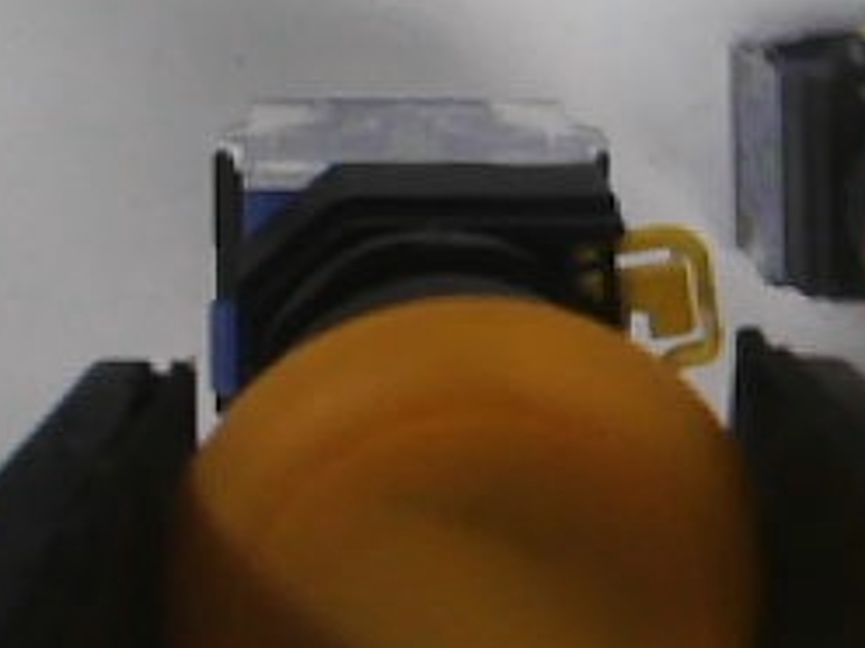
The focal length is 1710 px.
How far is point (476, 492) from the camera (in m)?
0.10
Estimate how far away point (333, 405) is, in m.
0.10
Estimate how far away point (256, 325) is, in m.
0.14
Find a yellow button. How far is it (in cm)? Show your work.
Location: (465, 580)
Opposite edges: (172, 581), (758, 581)
Size in pixels = 758 - 172 = 586 px
Physical size ≈ 3.7 cm
Depth = focal length × physical size / size in pixels = 1710 × 3.7 / 586 = 10.8 cm
